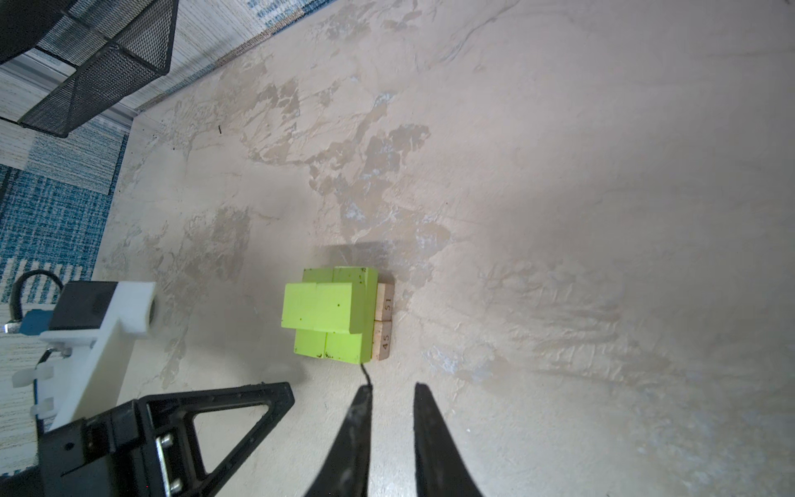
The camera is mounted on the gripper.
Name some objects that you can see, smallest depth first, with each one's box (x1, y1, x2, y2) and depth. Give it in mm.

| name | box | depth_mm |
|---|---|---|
| green block | [301, 282, 362, 334] | 180 |
| green block | [325, 267, 378, 364] | 185 |
| green block | [282, 283, 317, 330] | 194 |
| wooden number block | [372, 321, 392, 360] | 197 |
| wooden number block | [375, 283, 394, 321] | 202 |
| green block | [294, 329, 328, 358] | 204 |
| blue woven rug | [126, 0, 333, 112] | 391 |

